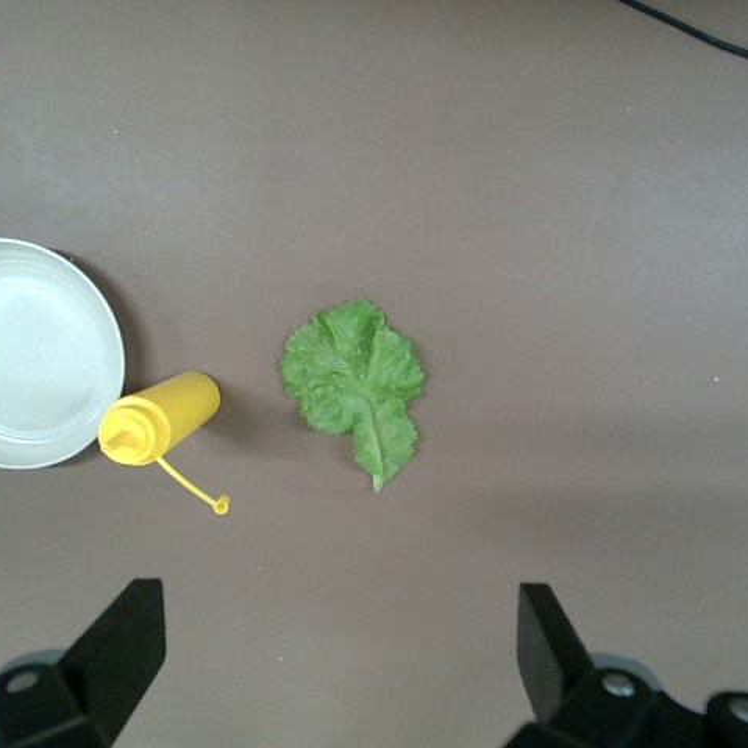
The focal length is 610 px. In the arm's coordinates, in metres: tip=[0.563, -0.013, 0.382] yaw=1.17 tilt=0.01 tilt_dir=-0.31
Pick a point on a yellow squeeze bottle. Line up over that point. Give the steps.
Yellow squeeze bottle: at (152, 420)
Spot straight below the gripper: (369, 391)
Error right in the picture ≈ -0.141 m
Error up in the picture ≈ 0.002 m
Picture right, in the arm's axes = (cos(yaw), sin(yaw)) = (cos(1.17), sin(1.17)) = (0.390, 0.921)
Picture up, in the arm's axes = (-sin(yaw), cos(yaw)) = (-0.921, 0.390)
Move = error right × picture right + error up × picture up = -0.141 × (0.390, 0.921) + 0.002 × (-0.921, 0.390) = (-0.057, -0.129) m
Target = tip + move = (0.563, -0.013) + (-0.057, -0.129) = (0.506, -0.142) m
Distance to move = √((-0.057)² + (-0.129)²) = 0.141 m
Already lined up (within 0.02 m)? 0.141 ≥ 0.02, so no
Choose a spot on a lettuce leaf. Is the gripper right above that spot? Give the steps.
Lettuce leaf: at (353, 374)
Spot straight below the gripper: (369, 391)
Error right in the picture ≈ -0.013 m
Error up in the picture ≈ 0.015 m
Picture right, in the arm's axes = (cos(yaw), sin(yaw)) = (cos(1.17), sin(1.17)) = (0.390, 0.921)
Picture up, in the arm's axes = (-sin(yaw), cos(yaw)) = (-0.921, 0.390)
Move = error right × picture right + error up × picture up = -0.013 × (0.390, 0.921) + 0.015 × (-0.921, 0.390) = (-0.019, -0.006) m
Target = tip + move = (0.563, -0.013) + (-0.019, -0.006) = (0.544, -0.019) m
Distance to move = √((-0.019)² + (-0.006)²) = 0.01992 m
Lined up (within 0.02 m)? 0.01992 < 0.02, so yes
